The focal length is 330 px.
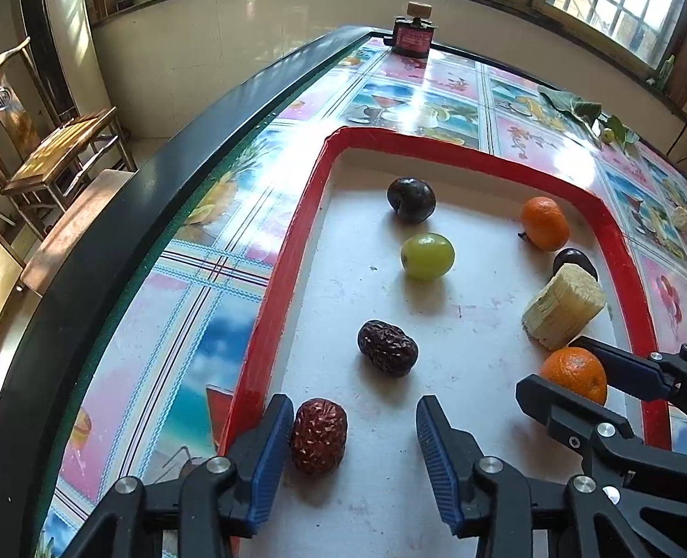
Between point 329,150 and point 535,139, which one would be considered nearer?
point 329,150

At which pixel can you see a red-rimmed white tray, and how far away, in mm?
(273,298), 123 mm

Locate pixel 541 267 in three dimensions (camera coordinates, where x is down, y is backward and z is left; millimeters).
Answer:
(-10, -171, -118)

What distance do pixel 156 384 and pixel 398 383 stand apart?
11.0 cm

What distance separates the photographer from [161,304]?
150mm

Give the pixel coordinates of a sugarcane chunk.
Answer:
(562,312)

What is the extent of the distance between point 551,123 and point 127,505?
48.2cm

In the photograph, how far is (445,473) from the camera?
0.073 metres

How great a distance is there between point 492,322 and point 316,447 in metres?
0.103

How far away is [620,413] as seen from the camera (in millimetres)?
122

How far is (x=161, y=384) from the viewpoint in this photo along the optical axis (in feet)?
0.416

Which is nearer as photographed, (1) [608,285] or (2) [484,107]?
(1) [608,285]

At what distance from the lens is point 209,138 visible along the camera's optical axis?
223 mm

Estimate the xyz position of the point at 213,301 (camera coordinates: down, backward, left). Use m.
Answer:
(0.010, -0.153, 0.064)

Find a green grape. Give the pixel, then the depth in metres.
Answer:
(427, 255), 0.146 metres

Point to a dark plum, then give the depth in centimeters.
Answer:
(411, 199), 16.8 centimeters

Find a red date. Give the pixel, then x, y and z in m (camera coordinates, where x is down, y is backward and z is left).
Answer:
(319, 436), at (0.054, -0.103, 0.009)

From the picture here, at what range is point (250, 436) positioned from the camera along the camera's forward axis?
0.300 feet

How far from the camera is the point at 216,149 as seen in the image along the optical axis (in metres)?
0.214

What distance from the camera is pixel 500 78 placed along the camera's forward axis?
0.384 m

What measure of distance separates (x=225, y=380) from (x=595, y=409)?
0.485 ft

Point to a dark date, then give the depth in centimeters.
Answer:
(388, 348), 12.2 centimeters
